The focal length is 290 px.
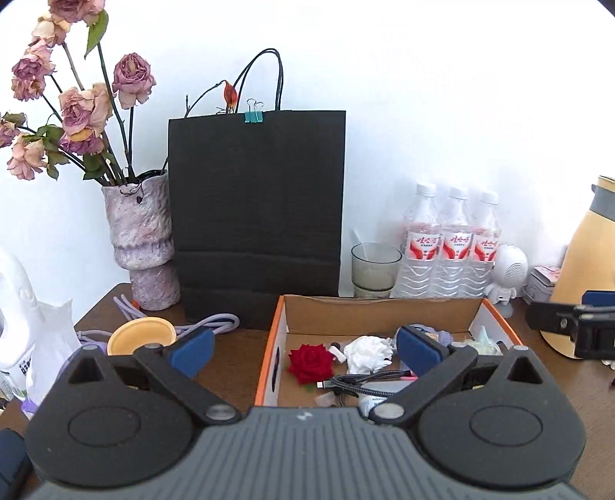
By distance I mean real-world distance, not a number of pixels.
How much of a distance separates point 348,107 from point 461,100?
0.201 m

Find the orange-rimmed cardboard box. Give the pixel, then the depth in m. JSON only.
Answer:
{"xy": [274, 346], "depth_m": 0.323}

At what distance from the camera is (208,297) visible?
1.430 ft

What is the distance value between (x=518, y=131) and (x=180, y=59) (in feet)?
2.059

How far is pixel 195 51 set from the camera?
37.7cm

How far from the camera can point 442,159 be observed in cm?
42.9

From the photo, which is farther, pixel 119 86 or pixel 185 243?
pixel 185 243

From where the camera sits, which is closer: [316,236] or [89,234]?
[316,236]

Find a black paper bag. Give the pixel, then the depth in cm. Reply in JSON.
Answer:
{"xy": [256, 215], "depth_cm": 38.2}

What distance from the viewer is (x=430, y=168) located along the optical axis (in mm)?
438

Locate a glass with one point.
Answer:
(375, 265)

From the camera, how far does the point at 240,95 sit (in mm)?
401

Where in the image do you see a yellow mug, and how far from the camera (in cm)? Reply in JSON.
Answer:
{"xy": [140, 335], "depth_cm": 32.5}

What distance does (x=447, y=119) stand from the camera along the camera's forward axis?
1.311 feet

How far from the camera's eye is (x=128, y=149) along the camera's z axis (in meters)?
0.337

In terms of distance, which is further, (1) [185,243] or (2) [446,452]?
(1) [185,243]

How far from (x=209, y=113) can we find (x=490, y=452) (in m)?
0.465

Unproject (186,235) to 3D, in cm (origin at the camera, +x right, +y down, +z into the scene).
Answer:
(-17.8, -3.3, 40.1)

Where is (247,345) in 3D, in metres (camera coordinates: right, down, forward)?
(-0.087, 0.131, 0.410)

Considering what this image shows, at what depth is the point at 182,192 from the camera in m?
0.377

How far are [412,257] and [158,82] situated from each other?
1.789ft
